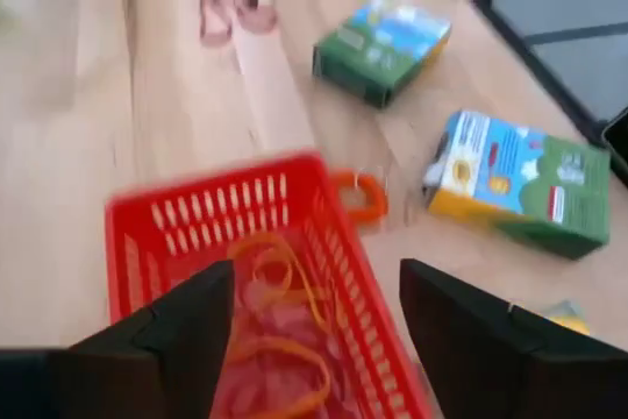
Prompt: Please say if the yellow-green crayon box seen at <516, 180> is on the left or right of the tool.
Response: Hmm, right.

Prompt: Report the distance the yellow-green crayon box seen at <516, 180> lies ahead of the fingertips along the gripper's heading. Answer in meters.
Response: Roughly 0.128 m ahead of the tips.

